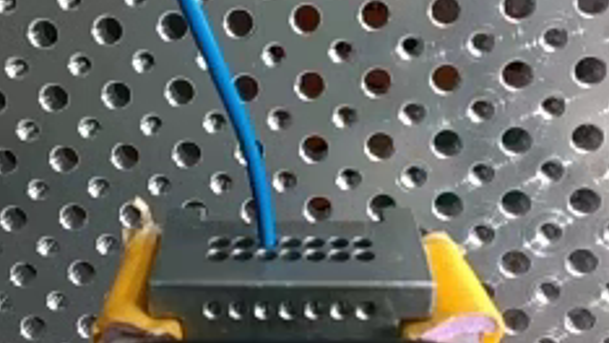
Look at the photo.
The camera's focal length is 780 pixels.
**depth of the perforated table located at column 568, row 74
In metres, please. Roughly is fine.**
~0.23 metres

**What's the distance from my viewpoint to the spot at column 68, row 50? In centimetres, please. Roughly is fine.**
~24 centimetres

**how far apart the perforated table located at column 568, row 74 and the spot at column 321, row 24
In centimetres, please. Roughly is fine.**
~7 centimetres

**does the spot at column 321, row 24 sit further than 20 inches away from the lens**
nope

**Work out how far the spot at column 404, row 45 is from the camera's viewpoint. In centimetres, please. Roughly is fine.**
~23 centimetres

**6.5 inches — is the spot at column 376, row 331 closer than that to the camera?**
yep

